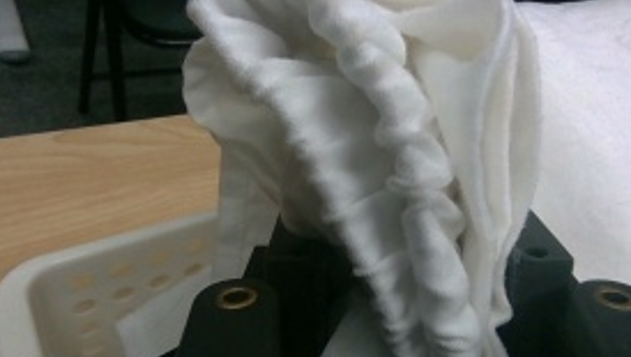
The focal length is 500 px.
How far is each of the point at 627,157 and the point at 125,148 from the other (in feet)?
0.97

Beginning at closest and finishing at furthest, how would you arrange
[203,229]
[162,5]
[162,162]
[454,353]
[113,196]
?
[454,353] → [203,229] → [113,196] → [162,162] → [162,5]

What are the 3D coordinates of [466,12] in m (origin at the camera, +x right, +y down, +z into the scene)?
(0.022, -0.024, 0.072)

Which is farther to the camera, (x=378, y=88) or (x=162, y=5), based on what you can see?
(x=162, y=5)

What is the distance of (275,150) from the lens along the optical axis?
0.299ft

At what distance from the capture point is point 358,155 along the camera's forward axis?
0.242 ft

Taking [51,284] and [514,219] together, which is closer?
[514,219]

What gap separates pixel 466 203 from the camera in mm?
67

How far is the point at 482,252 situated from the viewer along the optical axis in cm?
6.7

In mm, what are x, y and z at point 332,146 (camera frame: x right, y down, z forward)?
(3, -5, 74)

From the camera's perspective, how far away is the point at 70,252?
183 millimetres

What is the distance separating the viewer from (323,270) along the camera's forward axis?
0.269 ft

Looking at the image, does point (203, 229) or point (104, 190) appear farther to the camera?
point (104, 190)

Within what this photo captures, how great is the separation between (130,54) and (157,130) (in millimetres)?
1093

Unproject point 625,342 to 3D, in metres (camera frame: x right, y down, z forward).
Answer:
(0.039, 0.021, 0.060)

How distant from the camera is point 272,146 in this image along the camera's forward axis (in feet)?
0.30

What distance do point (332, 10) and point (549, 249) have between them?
0.163ft

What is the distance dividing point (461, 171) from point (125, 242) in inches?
6.12

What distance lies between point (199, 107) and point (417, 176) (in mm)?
48

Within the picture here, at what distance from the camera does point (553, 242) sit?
79mm

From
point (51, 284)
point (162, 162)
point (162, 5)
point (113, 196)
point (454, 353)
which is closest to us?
point (454, 353)

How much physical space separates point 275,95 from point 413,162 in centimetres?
2.4

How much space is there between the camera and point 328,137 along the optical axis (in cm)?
7.4
